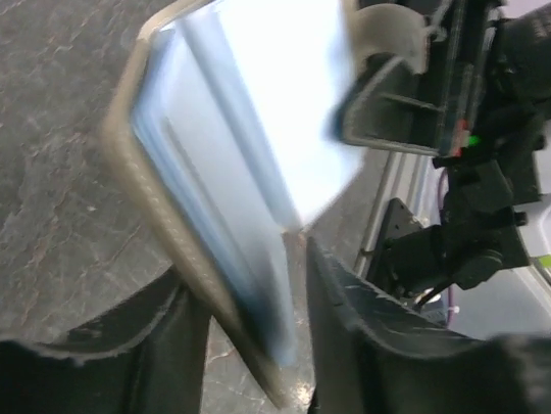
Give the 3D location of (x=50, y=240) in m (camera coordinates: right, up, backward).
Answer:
(-0.137, -0.020, -0.264)

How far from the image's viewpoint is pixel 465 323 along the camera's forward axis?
56.7 cm

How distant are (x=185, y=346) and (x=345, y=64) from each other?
13.1 centimetres

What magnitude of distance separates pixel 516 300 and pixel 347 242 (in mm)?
406

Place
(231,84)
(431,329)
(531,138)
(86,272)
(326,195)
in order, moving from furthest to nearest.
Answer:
(531,138)
(86,272)
(326,195)
(231,84)
(431,329)

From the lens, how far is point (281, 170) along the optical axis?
166 millimetres

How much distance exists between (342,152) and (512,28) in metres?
0.171

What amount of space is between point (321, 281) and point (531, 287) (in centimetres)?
80.5

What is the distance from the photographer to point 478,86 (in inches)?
9.29

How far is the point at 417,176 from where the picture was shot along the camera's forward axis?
2.099 feet

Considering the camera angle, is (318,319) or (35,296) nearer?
(318,319)

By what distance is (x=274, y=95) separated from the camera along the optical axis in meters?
0.152

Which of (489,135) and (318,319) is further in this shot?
(489,135)

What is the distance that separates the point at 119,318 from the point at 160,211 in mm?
23

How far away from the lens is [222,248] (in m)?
0.109

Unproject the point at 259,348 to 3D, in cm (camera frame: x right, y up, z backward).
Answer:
(-0.4, -3.8, -12.0)

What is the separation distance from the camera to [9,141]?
26.8 cm

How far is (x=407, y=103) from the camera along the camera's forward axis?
21.7 centimetres

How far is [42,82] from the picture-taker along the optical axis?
0.980 ft

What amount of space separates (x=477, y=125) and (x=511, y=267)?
0.488 feet

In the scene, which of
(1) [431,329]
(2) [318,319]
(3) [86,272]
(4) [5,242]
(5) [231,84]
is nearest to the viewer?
(1) [431,329]

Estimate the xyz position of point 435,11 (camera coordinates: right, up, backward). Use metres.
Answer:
(0.078, 0.095, -0.213)

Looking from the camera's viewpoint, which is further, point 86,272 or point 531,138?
point 531,138
